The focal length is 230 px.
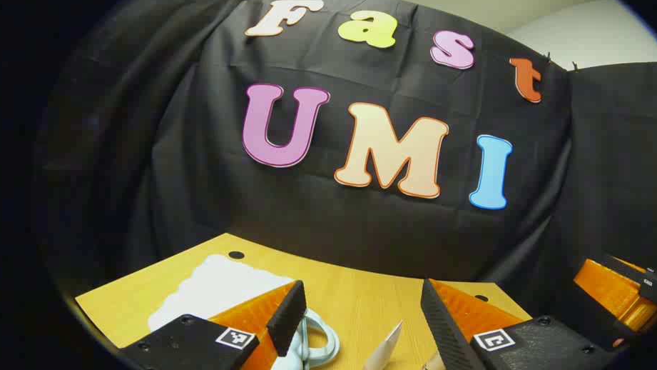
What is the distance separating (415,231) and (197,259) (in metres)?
0.727

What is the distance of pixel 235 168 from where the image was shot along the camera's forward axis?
0.809m

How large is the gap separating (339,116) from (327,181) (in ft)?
0.813

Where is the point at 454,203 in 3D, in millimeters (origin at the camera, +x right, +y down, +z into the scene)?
(424, 74, 689)

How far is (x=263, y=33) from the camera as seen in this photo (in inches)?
27.53

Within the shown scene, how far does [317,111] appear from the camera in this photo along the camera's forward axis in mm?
730

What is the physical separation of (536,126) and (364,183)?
0.753 metres

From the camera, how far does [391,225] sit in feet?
2.413

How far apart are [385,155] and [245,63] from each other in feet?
2.215

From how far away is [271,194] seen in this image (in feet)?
2.625

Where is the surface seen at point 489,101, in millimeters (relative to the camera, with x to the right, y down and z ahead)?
(571, -358, 630)

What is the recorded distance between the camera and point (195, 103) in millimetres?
789

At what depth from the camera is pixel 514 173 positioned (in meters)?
0.625

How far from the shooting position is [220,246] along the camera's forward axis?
736 millimetres

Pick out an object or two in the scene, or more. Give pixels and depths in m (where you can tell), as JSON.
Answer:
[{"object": "white tube", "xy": [383, 349]}, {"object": "wooden table", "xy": [354, 295], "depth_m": 0.578}, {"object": "pale suitcase", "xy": [300, 352]}]
